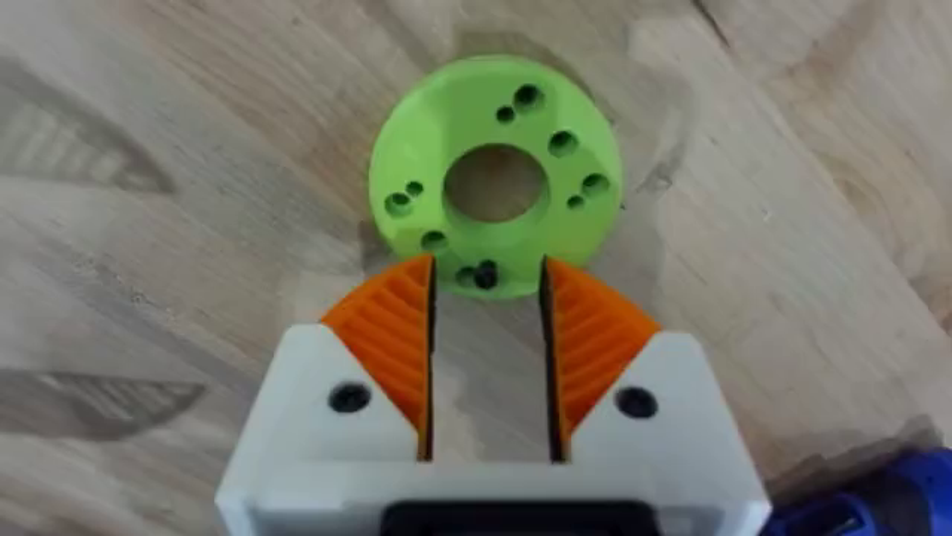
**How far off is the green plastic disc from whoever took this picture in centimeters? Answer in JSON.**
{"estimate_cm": 17.3}

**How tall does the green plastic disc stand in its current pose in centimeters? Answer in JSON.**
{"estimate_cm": 2.1}

